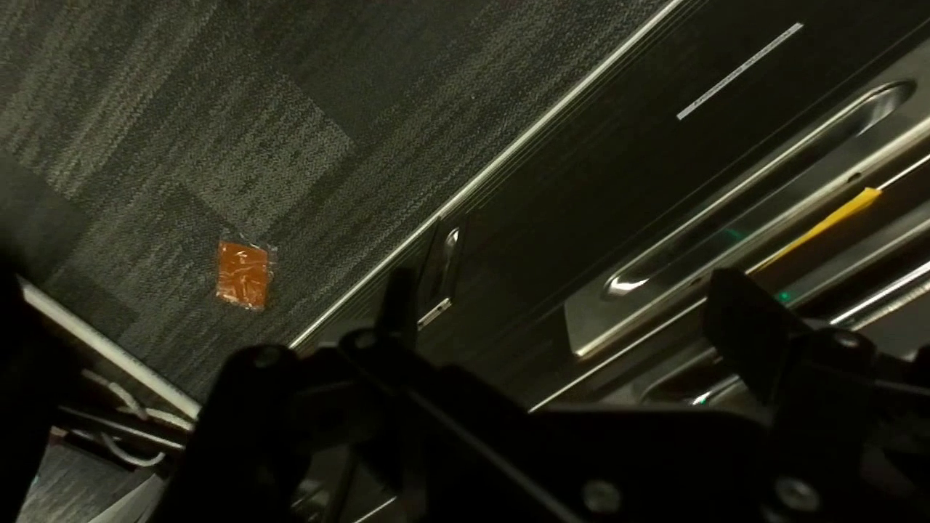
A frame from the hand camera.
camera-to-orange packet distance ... 115.7 centimetres.
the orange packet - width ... 11.4 centimetres.
